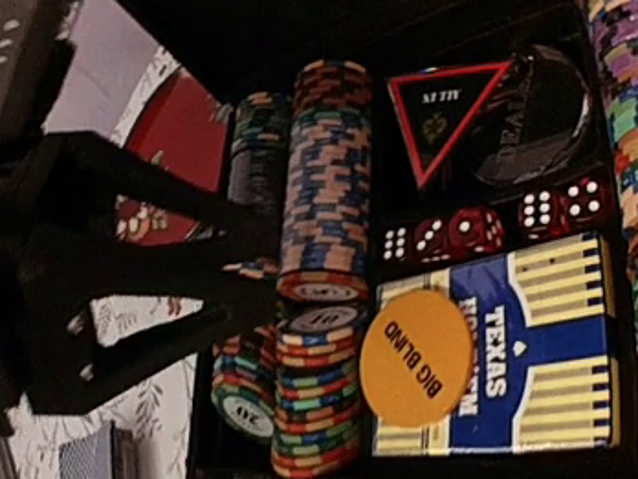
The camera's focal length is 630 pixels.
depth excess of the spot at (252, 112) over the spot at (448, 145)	67 mm
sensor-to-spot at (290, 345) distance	239 mm
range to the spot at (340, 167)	258 mm
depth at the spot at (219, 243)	226 mm
